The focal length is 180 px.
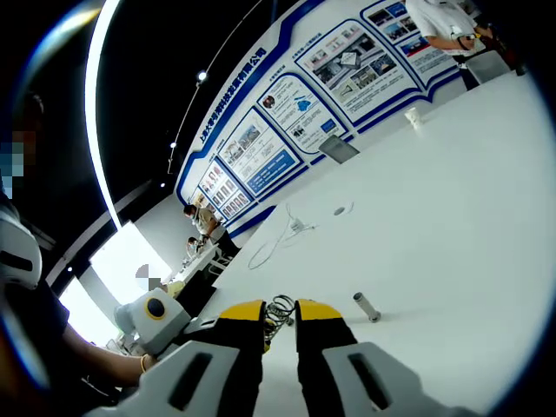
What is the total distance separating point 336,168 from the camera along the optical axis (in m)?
1.019

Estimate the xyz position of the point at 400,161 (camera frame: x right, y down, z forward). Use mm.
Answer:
(390, -174, 486)

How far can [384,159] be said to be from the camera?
60.3cm

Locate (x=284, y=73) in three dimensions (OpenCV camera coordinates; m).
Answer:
(0.039, -1.704, 1.724)

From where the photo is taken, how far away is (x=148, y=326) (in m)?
0.125

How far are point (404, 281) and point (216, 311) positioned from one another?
58.0 centimetres

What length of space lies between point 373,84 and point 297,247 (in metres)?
1.958

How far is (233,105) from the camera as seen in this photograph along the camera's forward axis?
7.455 ft

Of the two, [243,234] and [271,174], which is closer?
[271,174]

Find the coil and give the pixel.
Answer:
[278, 311]

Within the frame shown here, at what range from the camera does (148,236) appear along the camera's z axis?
150.27 inches

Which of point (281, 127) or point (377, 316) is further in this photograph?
point (281, 127)

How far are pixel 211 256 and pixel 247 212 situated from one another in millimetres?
1505

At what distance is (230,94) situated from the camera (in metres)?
2.166

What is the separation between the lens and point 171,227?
4313 mm

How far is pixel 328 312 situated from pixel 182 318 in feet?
0.599

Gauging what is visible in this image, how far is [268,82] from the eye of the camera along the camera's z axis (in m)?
1.871

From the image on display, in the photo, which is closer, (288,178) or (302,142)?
(302,142)
